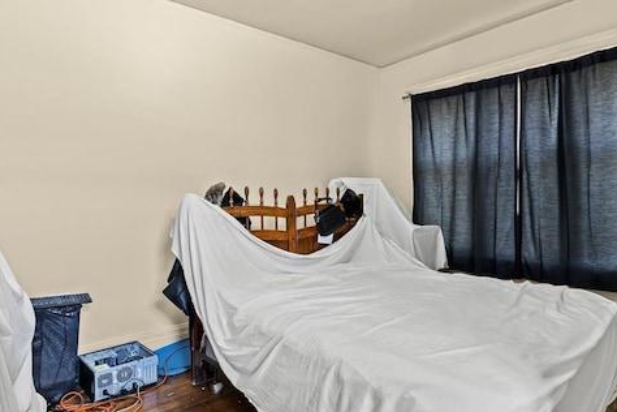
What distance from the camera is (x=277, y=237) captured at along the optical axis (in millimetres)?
3105

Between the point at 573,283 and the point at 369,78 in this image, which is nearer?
the point at 573,283

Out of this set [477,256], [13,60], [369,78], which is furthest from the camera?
[369,78]

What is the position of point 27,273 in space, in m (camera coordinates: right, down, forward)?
(-1.76, 0.42, 2.79)

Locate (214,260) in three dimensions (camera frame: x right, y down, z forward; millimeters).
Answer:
(-567, 330, 2580)

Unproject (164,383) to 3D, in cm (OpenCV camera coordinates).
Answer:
(-94, 119, 287)

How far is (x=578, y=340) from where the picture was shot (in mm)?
1641

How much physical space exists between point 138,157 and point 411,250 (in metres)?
2.33

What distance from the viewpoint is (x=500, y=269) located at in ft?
11.4

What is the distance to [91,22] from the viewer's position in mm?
2967

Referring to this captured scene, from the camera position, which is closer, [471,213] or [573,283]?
[573,283]

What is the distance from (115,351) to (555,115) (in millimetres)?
3746

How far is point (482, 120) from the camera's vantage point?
11.8ft

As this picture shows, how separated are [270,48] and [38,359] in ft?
9.63

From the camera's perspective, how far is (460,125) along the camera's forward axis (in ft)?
12.4

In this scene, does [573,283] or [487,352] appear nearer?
[487,352]

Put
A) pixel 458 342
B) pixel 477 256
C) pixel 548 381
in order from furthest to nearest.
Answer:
pixel 477 256, pixel 458 342, pixel 548 381

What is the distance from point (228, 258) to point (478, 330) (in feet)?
5.06

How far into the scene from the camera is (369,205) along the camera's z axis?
11.7 feet

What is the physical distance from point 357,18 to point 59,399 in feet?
11.3

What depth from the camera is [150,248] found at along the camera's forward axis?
127 inches

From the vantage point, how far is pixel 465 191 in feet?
12.3

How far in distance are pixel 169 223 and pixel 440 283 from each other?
2.10m
